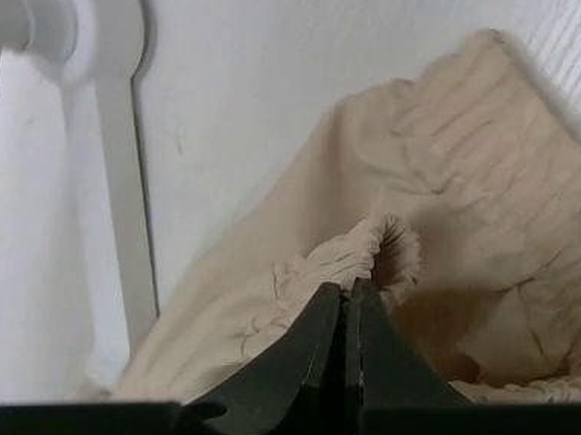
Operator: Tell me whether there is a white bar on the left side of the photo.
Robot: Yes, a white bar runs down the left side of the photo.
Operator: The spot at x=76, y=22: still ahead of the fingertips after they advance 30 cm in the direction they face?
Robot: Nope.
Operator: Figure out whether the spot at x=76, y=22 lies left or right of the hand.
Robot: Left.
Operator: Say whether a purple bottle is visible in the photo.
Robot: No, there isn't one.
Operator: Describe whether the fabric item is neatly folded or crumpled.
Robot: The fabric is crumpled and loosely spread out.
